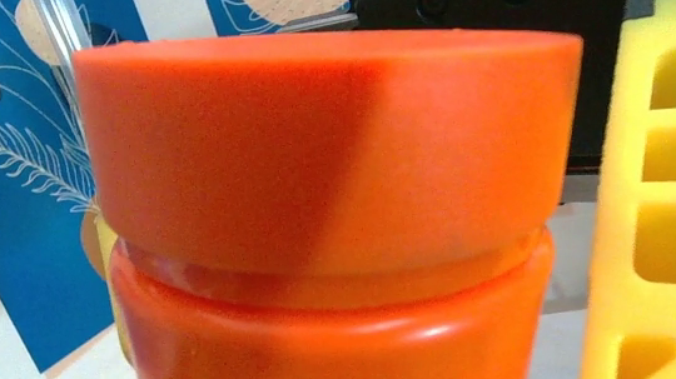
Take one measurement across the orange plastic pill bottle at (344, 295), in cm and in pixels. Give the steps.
Physical span ≈ 4.6 cm
Opposite edges: (117, 295), (542, 295)
Span in pixels = 542 − 117 = 425 px
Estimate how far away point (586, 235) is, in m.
0.641
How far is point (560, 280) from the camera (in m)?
0.670
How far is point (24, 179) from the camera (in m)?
0.660
